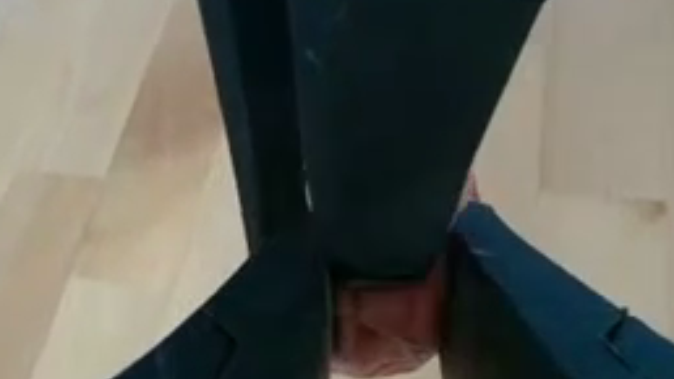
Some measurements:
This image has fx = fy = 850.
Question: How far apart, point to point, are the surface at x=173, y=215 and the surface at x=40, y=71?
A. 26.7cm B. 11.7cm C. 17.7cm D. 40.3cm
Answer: B

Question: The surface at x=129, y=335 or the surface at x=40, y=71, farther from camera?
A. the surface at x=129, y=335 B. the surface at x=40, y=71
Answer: B

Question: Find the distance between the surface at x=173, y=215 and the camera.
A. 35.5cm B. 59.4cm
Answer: A

